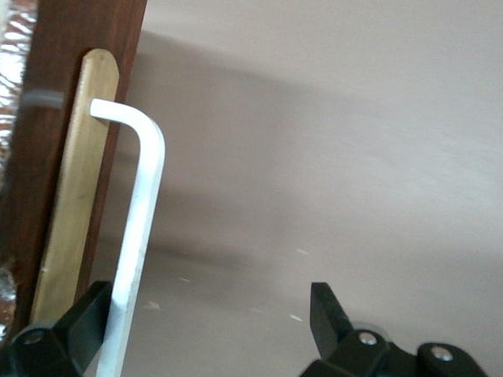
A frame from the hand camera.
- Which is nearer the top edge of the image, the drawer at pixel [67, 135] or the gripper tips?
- the drawer at pixel [67, 135]
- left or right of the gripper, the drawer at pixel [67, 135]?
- left
